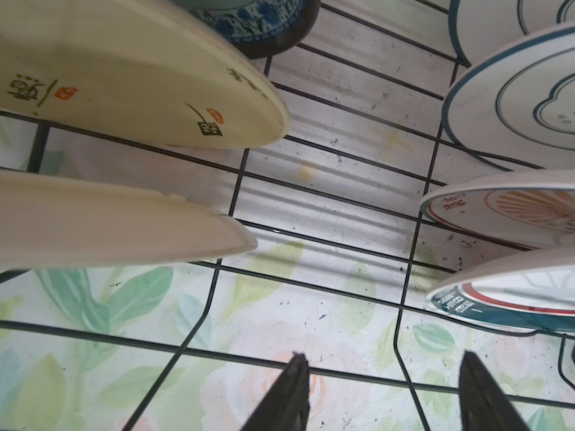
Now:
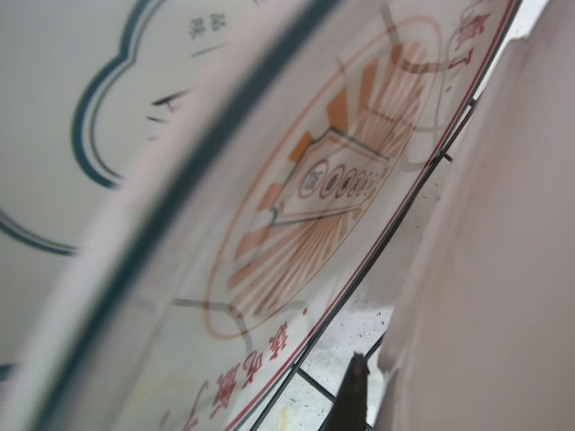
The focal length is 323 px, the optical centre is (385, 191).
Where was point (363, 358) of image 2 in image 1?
moved
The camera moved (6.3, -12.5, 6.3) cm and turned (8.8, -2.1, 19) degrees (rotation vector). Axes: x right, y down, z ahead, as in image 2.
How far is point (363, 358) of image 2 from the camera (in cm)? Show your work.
In image 1: it moved, so can't triangulate
Depth by eye ~ 8.9 cm
